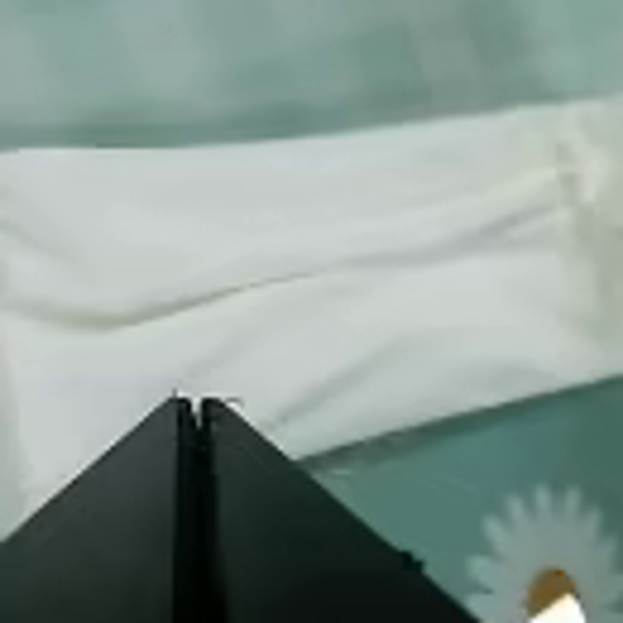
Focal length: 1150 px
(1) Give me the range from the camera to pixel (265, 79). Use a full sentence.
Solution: Pixel (265, 79) appears at a camera distance of 50.3 centimeters.
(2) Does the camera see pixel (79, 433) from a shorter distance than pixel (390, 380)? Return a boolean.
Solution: true
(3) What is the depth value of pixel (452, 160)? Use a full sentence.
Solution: Pixel (452, 160) lies at roughly 56.7 centimeters from the camera.
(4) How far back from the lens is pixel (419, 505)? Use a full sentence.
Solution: From the look of it, pixel (419, 505) is 54.1 centimeters from the camera.
